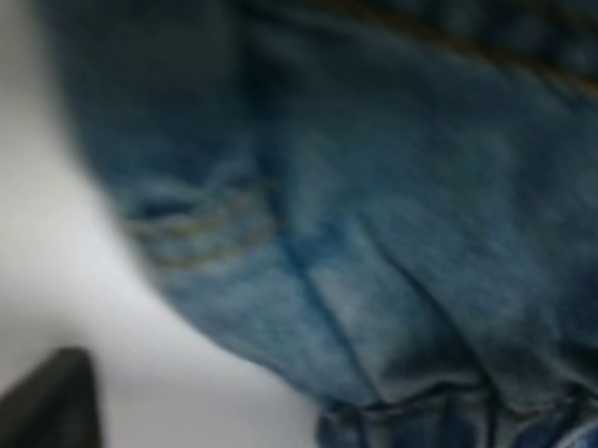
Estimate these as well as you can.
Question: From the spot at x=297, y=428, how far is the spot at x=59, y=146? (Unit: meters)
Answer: 0.080

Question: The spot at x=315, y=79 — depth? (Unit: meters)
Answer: 0.081

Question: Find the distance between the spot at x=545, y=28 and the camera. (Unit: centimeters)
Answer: 7.1

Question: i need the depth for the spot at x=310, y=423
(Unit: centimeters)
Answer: 15.0

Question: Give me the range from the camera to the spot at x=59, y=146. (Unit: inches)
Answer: 3.7

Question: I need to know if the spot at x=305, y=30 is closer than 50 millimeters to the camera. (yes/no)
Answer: No.

